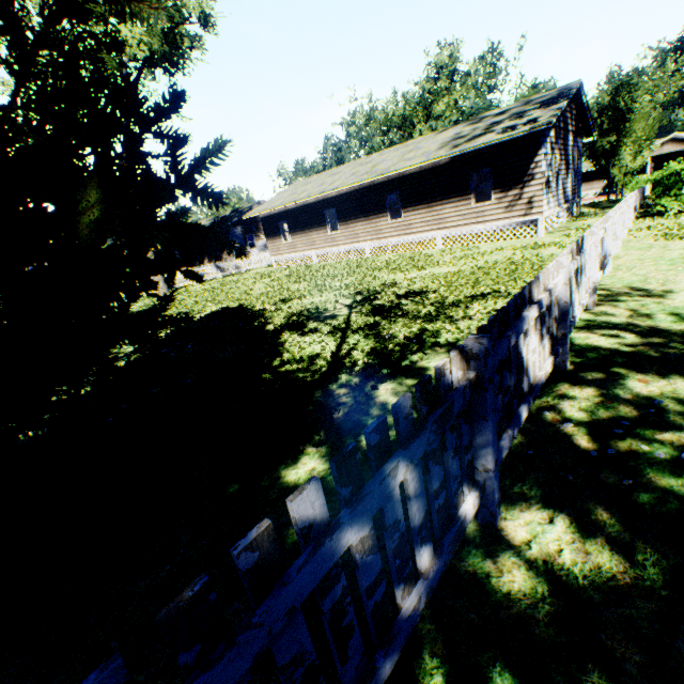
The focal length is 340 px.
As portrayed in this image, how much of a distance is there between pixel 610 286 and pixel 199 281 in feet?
26.3

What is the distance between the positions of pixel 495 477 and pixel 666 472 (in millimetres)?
1437

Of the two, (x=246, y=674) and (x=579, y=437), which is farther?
(x=579, y=437)

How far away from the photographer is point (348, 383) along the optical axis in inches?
203

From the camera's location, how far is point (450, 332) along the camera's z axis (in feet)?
20.8

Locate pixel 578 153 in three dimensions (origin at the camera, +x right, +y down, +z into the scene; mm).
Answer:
(14352, -11436, 20734)

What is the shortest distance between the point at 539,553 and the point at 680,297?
19.9 ft

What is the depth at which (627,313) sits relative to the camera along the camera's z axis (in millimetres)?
5570

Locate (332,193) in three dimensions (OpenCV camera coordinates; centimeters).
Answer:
(-59, -966, 2233)

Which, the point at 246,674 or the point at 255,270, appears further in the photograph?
the point at 255,270

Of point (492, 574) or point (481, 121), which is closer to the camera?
point (492, 574)

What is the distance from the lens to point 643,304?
5812 millimetres

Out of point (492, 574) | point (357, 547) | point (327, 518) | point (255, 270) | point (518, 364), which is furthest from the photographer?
point (255, 270)

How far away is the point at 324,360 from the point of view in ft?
20.0

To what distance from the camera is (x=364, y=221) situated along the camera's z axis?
21.5 m

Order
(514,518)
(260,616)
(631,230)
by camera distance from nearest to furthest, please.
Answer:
(260,616)
(514,518)
(631,230)

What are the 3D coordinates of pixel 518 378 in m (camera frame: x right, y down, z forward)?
(1.54, 0.32, 2.99)

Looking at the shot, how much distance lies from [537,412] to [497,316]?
171cm

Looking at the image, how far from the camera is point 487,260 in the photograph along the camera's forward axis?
42.1ft

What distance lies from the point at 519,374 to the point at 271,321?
7.92 m

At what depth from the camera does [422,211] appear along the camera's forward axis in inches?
743

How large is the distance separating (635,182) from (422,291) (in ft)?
193

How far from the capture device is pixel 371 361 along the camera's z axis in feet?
18.9
